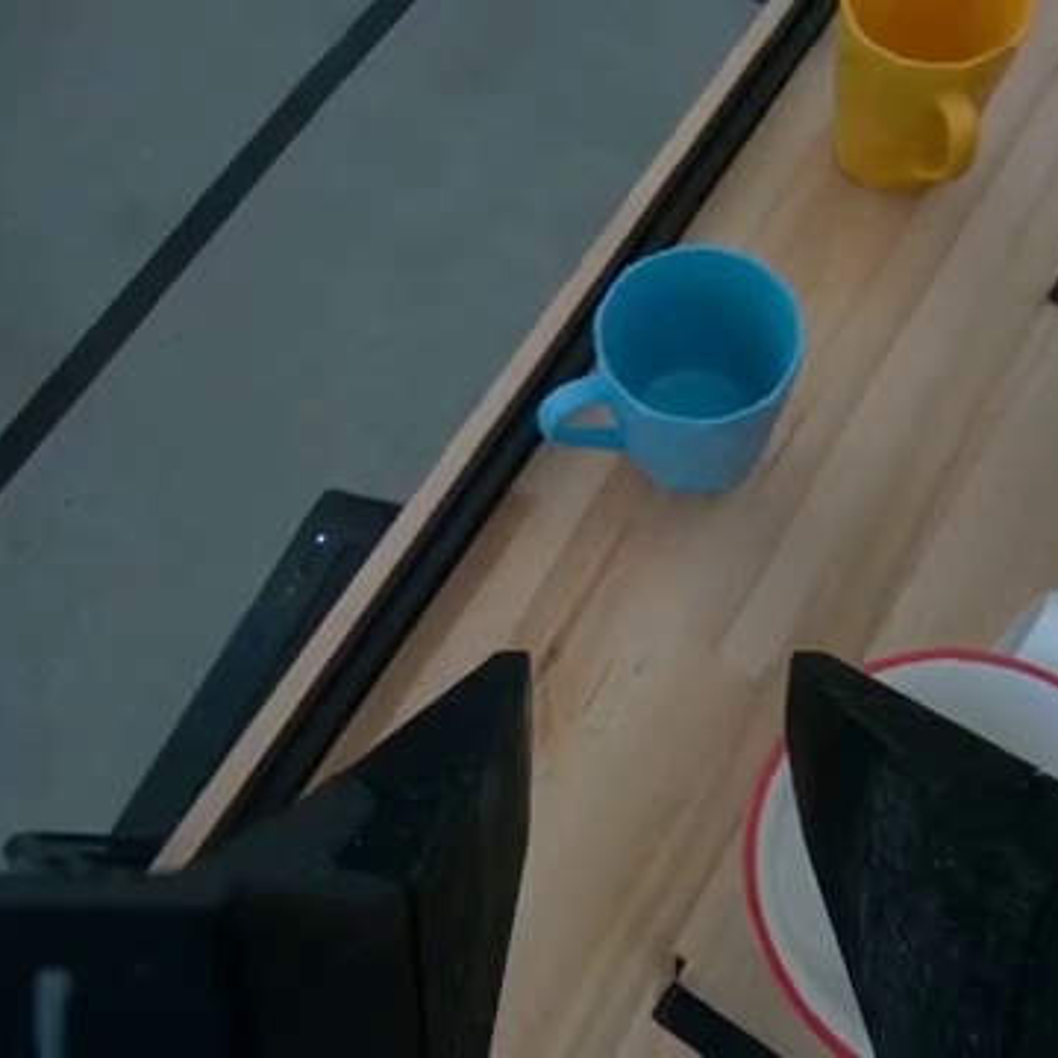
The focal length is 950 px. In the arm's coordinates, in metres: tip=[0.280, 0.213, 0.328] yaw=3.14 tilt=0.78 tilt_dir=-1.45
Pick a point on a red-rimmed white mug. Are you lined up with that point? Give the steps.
Red-rimmed white mug: pixel (1009, 692)
Going straight down, the gripper lands at: (709, 895)
Error right in the image ≈ 0.063 m
Error up in the image ≈ 0.021 m
Image right, in the arm's axes = (cos(yaw), sin(yaw)) = (cos(3.14), sin(3.14)) = (-1.000, 0.002)
Image up, in the arm's axes = (-sin(yaw), cos(yaw)) = (-0.002, -1.000)
Move = error right · image right + error up · image up = 0.063 · (-1.000, 0.002) + 0.021 · (-0.002, -1.000) = (-0.063, -0.021) m
Target = tip + move = (0.280, 0.213) + (-0.063, -0.021) = (0.217, 0.192) m
Length of the move = √((-0.063)² + (-0.021)²) = 0.066 m
Lined up (within 0.02 m)? 0.066 ≥ 0.02, so no
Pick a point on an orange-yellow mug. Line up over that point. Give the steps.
Orange-yellow mug: pixel (918, 127)
Going straight down, the gripper lands at: (709, 895)
Error right in the image ≈ 0.122 m
Error up in the image ≈ 0.347 m
Image right, in the arm's axes = (cos(yaw), sin(yaw)) = (cos(3.14), sin(3.14)) = (-1.000, 0.002)
Image up, in the arm's axes = (-sin(yaw), cos(yaw)) = (-0.002, -1.000)
Move = error right · image right + error up · image up = 0.122 · (-1.000, 0.002) + 0.347 · (-0.002, -1.000) = (-0.123, -0.347) m
Target = tip + move = (0.280, 0.213) + (-0.123, -0.347) = (0.157, -0.134) m
Length of the move = √((-0.123)² + (-0.347)²) = 0.368 m
Already lined up (within 0.02 m)? 0.368 ≥ 0.02, so no
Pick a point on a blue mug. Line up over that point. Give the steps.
Blue mug: pixel (695, 318)
Going straight down, the gripper lands at: (709, 895)
Error right in the image ≈ 0.008 m
Error up in the image ≈ 0.251 m
Image right, in the arm's axes = (cos(yaw), sin(yaw)) = (cos(3.14), sin(3.14)) = (-1.000, 0.002)
Image up, in the arm's axes = (-sin(yaw), cos(yaw)) = (-0.002, -1.000)
Move = error right · image right + error up · image up = 0.008 · (-1.000, 0.002) + 0.251 · (-0.002, -1.000) = (-0.009, -0.251) m
Target = tip + move = (0.280, 0.213) + (-0.009, -0.251) = (0.271, -0.038) m
Length of the move = √((-0.009)² + (-0.251)²) = 0.251 m
Already lined up (within 0.02 m)? 0.251 ≥ 0.02, so no
